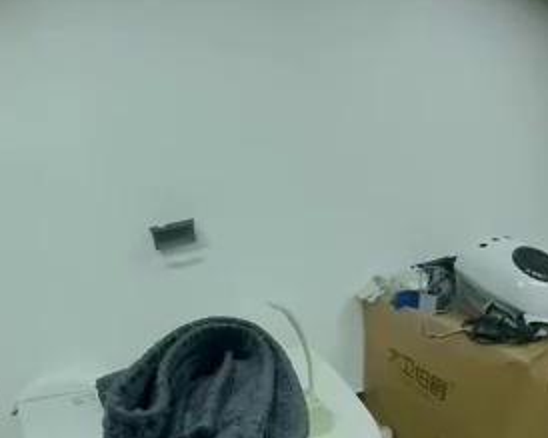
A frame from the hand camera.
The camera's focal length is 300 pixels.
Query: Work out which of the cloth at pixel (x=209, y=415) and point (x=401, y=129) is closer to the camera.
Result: The cloth at pixel (x=209, y=415) is the nearer one.
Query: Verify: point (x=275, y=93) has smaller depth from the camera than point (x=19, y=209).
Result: no
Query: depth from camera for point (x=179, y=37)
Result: 4.1ft.
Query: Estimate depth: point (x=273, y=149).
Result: Depth: 4.5ft.
